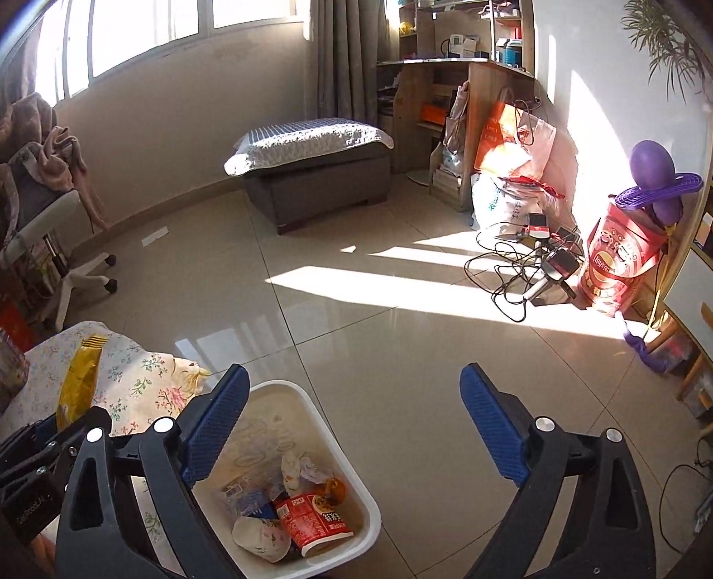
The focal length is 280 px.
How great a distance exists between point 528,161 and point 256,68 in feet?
4.972

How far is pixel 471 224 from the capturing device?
110.0 centimetres

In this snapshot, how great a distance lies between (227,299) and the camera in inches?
32.07

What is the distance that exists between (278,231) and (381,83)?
1.095m

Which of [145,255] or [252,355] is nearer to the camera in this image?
[252,355]

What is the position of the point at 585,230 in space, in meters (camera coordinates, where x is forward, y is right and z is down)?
(0.836, 0.933, -0.243)

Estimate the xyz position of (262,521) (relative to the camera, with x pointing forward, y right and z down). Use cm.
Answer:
(28.5, -13.8, 33.8)

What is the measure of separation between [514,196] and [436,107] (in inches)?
31.36

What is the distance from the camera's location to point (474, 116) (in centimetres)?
88.9

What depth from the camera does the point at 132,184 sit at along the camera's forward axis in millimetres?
1238

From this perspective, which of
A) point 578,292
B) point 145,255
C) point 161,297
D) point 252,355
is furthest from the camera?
point 145,255

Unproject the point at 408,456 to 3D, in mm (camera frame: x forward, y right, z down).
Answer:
(459, 99, 319)

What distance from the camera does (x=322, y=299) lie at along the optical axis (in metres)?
0.792

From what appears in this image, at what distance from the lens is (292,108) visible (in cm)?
142.0

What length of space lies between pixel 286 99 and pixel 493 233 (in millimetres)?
1389

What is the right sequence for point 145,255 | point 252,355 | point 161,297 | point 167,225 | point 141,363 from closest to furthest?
point 141,363, point 252,355, point 161,297, point 145,255, point 167,225

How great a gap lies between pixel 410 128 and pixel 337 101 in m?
0.462

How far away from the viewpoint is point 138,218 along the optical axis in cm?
135.1

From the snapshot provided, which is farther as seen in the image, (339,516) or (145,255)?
(145,255)

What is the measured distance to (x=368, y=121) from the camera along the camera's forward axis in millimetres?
1444

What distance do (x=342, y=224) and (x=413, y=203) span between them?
378 mm

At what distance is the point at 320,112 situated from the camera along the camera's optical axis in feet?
4.452

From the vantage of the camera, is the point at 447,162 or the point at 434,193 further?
the point at 434,193
